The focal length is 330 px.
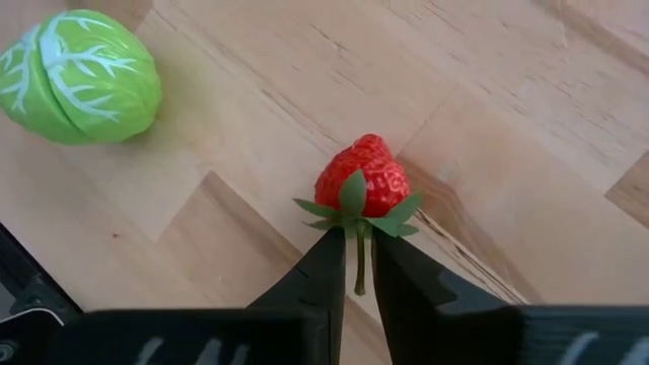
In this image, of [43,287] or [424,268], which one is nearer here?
[424,268]

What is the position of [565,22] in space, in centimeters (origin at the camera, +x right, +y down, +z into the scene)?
(7.8, -5.3, 10.9)

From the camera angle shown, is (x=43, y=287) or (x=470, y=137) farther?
(x=43, y=287)

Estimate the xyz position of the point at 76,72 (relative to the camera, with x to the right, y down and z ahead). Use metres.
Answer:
(-0.084, -0.036, 0.107)

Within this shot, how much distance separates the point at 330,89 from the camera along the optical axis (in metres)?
0.127

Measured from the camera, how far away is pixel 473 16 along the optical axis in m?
0.114

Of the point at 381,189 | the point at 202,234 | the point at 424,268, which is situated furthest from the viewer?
the point at 202,234

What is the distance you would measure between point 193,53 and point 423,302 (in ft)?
0.439

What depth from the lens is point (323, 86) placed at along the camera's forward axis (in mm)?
128

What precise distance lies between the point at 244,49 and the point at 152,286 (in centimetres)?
11.1

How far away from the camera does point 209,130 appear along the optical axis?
0.455 ft

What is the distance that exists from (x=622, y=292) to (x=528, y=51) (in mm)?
85

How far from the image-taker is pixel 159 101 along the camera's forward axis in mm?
133

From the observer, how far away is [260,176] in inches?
5.30

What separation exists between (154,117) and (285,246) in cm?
8.1

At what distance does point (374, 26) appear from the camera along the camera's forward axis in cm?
12.1

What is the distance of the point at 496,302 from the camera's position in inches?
2.38

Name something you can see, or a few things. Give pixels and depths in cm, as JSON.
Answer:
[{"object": "red strawberry", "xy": [362, 183], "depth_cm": 10.3}]
